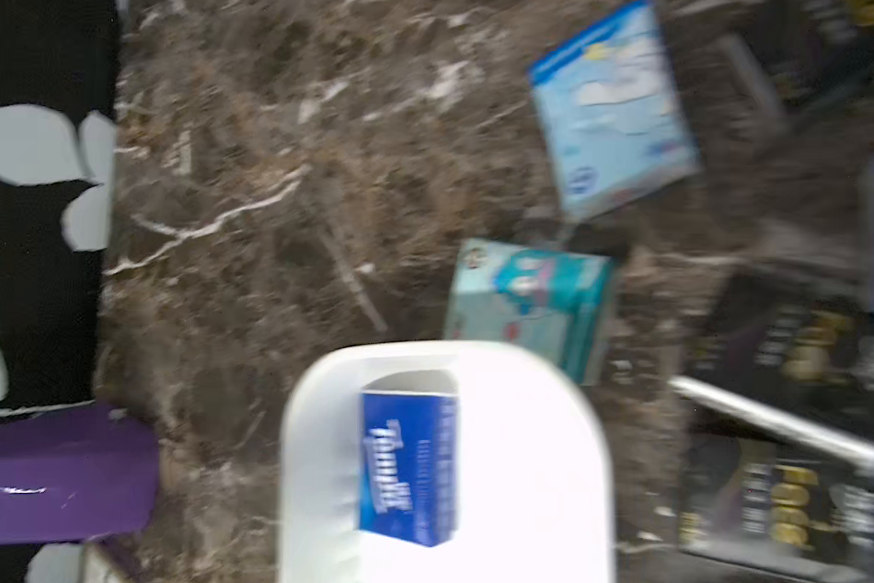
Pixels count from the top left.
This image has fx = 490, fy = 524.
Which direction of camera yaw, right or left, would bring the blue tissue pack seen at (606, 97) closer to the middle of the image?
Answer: right
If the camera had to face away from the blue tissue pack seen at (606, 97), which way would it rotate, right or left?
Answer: left
